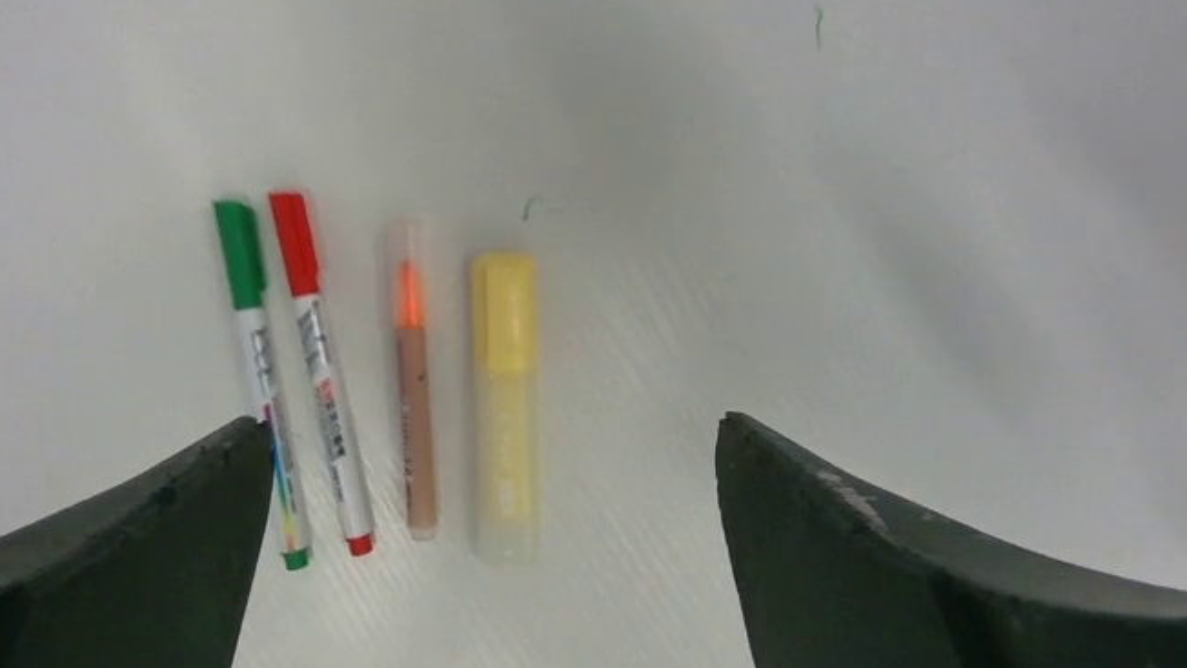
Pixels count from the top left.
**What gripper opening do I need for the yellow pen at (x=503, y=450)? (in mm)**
approx. 24 millimetres

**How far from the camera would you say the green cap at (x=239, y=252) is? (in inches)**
approx. 11.5 inches

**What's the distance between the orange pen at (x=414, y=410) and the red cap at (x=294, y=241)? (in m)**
approx. 0.077 metres

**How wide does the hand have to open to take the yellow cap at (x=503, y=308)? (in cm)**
approx. 2.3 centimetres

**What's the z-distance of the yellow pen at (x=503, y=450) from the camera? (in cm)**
approx. 30.4 centimetres

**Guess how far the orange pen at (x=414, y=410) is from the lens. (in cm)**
approx. 29.5 centimetres

